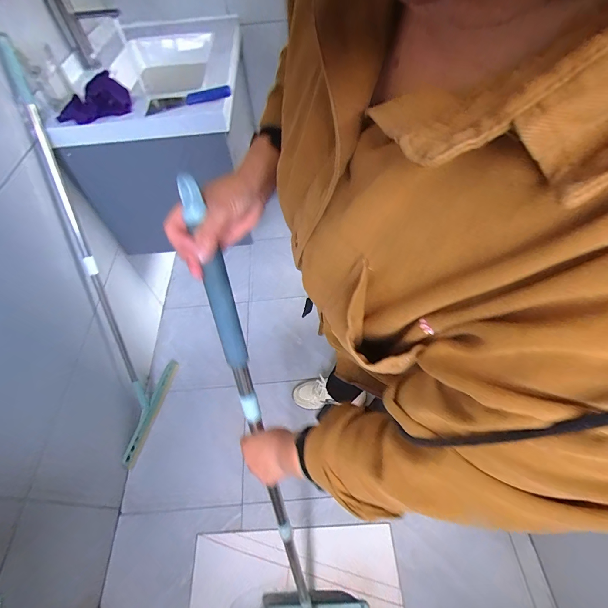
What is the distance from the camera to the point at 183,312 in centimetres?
149.5

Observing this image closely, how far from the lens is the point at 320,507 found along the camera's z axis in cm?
103.1

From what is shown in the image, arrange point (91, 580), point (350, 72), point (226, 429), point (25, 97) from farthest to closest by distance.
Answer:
1. point (226, 429)
2. point (91, 580)
3. point (25, 97)
4. point (350, 72)

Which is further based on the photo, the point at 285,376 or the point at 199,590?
the point at 285,376

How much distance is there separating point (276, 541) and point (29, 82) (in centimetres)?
139.7

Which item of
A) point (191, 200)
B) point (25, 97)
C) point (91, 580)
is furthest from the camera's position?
point (91, 580)

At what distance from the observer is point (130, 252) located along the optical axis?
1243 millimetres

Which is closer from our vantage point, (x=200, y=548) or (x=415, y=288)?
(x=415, y=288)

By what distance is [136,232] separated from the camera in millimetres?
1265

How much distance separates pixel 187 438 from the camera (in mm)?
1198

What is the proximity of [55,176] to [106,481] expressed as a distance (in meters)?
0.913

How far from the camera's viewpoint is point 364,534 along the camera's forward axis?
96.3cm

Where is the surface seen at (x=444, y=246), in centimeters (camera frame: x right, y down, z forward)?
(6.5, -2.7, 14.9)

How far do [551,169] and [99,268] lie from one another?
45.30 inches

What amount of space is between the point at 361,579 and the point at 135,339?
108.6cm

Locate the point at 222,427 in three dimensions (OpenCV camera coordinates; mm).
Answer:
(-311, 469, 1227)

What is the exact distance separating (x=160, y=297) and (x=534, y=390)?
5.141ft

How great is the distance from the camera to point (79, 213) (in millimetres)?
915

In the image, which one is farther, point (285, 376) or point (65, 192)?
point (285, 376)

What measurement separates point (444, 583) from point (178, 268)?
1.621 metres

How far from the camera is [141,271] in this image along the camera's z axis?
1.352 metres

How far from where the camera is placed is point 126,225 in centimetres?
120.1

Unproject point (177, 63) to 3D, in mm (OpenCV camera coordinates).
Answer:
(-518, -982, 1314)
